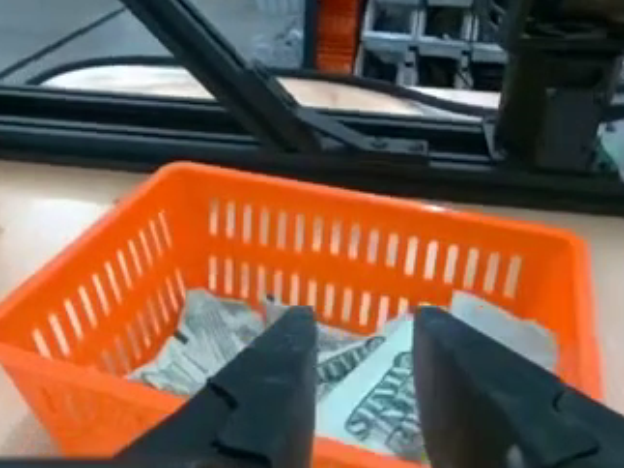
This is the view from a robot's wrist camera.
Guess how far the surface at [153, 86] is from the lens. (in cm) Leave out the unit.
44.0
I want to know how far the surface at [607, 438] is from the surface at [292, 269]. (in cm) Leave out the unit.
17.9
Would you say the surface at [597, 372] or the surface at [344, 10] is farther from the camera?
surface at [344, 10]
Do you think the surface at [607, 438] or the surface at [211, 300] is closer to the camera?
surface at [607, 438]
